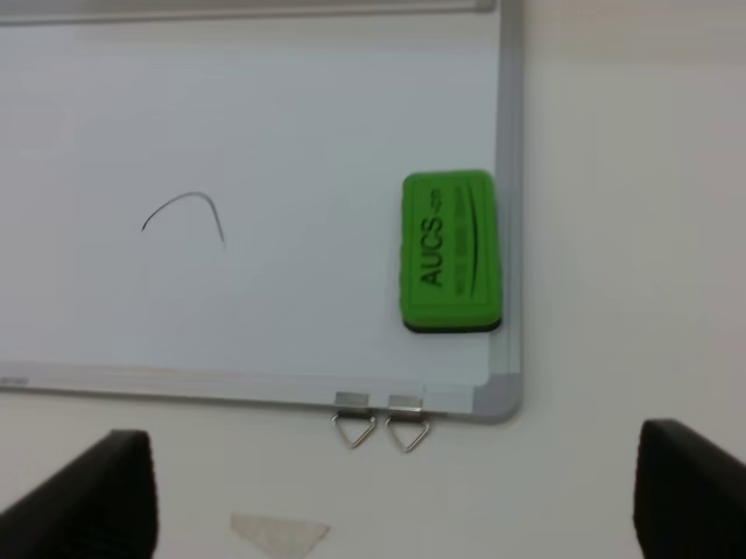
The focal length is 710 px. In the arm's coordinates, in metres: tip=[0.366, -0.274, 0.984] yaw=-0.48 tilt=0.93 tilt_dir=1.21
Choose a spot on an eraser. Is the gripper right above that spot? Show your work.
Eraser: at (451, 249)
Going straight down, the gripper lands: below the picture
Error right in the picture ≈ 0.017 m
Error up in the picture ≈ 0.199 m
Picture right, in the arm's axes = (cos(yaw), sin(yaw)) = (cos(-0.48), sin(-0.48)) = (0.887, -0.462)
Picture up, in the arm's axes = (-sin(yaw), cos(yaw)) = (0.462, 0.887)
Move = error right × picture right + error up × picture up = 0.017 × (0.887, -0.462) + 0.199 × (0.462, 0.887) = (0.107, 0.169) m
Goal = tip + move = (0.366, -0.274) + (0.107, 0.169) = (0.473, -0.105) m
Length of the move = √(0.107² + 0.169²) = 0.200 m
Lined up (within 0.02 m)? 0.200 ≥ 0.02, so no
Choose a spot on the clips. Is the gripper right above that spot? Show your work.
Clips: at (406, 403)
Going straight down, the gripper lands: below the picture
Error right in the picture ≈ -0.016 m
Error up in the picture ≈ 0.106 m
Picture right, in the arm's axes = (cos(yaw), sin(yaw)) = (cos(-0.48), sin(-0.48)) = (0.887, -0.462)
Picture up, in the arm's axes = (-sin(yaw), cos(yaw)) = (0.462, 0.887)
Move = error right × picture right + error up × picture up = -0.016 × (0.887, -0.462) + 0.106 × (0.462, 0.887) = (0.035, 0.101) m
Goal = tip + move = (0.366, -0.274) + (0.035, 0.101) = (0.401, -0.173) m
Length of the move = √(0.035² + 0.101²) = 0.107 m
Lined up (within 0.02 m)? 0.107 ≥ 0.02, so no
